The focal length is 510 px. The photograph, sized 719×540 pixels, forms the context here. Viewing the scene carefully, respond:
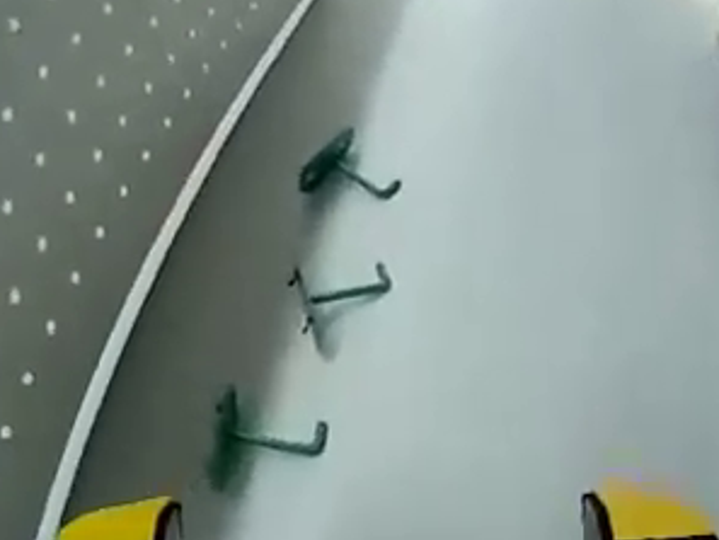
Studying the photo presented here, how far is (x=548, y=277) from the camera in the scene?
224 mm

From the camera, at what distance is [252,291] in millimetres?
249

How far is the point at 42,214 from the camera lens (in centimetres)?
18.6

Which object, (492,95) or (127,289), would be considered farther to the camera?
(492,95)

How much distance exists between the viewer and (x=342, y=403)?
20.9cm

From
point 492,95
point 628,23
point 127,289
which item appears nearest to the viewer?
point 127,289

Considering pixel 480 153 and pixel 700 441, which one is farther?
pixel 480 153

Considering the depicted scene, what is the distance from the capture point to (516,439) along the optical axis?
188 mm

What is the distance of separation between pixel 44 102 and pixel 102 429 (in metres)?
0.153

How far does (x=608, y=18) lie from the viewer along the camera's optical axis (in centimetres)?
33.7

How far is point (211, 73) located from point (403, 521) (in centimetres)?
27.1

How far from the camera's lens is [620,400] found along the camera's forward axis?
187 millimetres

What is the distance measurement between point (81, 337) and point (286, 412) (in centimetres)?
10.6

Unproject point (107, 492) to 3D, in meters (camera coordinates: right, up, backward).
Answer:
(-0.117, -0.103, -0.200)

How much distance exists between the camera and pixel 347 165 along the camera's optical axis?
281mm

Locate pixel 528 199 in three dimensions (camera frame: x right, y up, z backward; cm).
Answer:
(8.7, 3.6, -25.1)

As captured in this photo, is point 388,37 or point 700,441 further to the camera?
point 388,37

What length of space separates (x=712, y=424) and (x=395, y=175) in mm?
203

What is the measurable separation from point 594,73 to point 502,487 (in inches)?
10.56

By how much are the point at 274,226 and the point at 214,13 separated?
14.6cm

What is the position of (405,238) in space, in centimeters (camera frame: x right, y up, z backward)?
(2.2, 1.5, -25.0)

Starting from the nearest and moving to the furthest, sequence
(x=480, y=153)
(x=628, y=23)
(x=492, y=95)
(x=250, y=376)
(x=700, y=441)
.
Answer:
(x=700, y=441), (x=250, y=376), (x=480, y=153), (x=492, y=95), (x=628, y=23)

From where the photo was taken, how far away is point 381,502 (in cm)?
18.4
